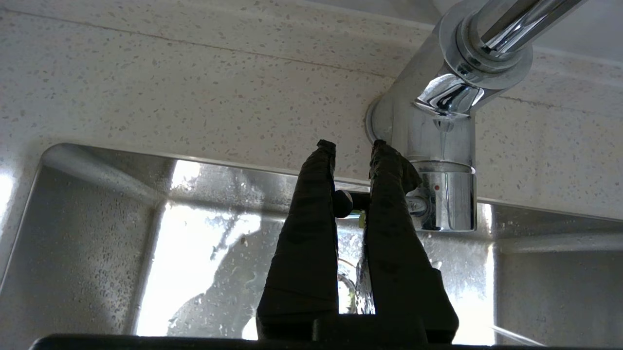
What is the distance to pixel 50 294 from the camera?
23.4cm

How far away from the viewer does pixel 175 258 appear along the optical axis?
40.7 centimetres

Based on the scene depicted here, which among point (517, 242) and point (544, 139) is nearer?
point (544, 139)

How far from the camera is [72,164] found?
0.754ft

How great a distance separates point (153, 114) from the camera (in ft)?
0.73

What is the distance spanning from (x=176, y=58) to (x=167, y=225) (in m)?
0.24

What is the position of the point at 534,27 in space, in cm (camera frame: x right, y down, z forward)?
(8.1, -5.6, 11.4)

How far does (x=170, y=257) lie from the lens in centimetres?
40.4

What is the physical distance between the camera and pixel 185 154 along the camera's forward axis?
0.725 ft

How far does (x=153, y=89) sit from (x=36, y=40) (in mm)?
88

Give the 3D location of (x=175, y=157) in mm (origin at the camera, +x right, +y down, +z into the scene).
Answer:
(-96, -17, 221)

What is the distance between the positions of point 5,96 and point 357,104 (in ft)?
0.80

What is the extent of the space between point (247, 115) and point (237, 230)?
0.23 m

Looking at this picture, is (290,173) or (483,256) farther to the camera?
(483,256)

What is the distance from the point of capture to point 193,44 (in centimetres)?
23.0

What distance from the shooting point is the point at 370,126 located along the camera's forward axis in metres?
0.23

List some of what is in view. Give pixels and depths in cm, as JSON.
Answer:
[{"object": "wet sink", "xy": [195, 263], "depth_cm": 41.1}]
